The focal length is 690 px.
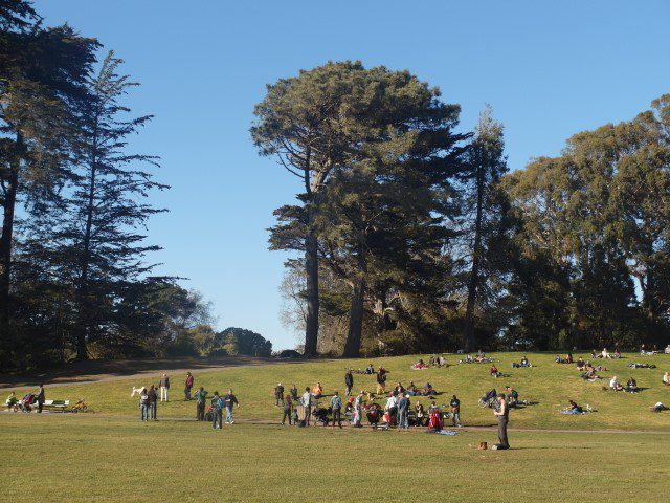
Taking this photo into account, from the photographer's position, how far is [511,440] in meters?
24.4

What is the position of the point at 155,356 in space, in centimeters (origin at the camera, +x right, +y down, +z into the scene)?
(-1585, 929, 6109)

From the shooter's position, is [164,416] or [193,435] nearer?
[193,435]

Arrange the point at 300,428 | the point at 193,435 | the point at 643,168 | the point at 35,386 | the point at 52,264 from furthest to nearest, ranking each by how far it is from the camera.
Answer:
1. the point at 643,168
2. the point at 52,264
3. the point at 35,386
4. the point at 300,428
5. the point at 193,435

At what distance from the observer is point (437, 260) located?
208 feet

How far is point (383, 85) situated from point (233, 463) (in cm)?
4291

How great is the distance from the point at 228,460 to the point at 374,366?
2929 centimetres

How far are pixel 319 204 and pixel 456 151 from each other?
14.5 metres

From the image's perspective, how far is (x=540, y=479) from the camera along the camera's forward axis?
14.5 meters

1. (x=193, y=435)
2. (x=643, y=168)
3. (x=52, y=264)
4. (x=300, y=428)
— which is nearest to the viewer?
(x=193, y=435)

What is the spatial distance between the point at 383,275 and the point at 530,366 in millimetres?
12891

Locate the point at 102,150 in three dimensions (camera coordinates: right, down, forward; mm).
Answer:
(-19051, -8262, 56594)

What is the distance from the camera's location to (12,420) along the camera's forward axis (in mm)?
25812

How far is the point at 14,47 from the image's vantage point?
48.6 meters

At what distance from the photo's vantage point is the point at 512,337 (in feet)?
211

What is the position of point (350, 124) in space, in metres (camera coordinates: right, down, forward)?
(1.15, -9.63, 52.38)

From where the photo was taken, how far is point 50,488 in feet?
39.5

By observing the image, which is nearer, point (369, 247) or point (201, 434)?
point (201, 434)

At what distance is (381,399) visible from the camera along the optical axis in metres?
37.3

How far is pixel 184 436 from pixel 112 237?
36543 mm

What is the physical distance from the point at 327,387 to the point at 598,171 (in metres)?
35.7

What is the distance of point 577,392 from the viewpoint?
3869 centimetres
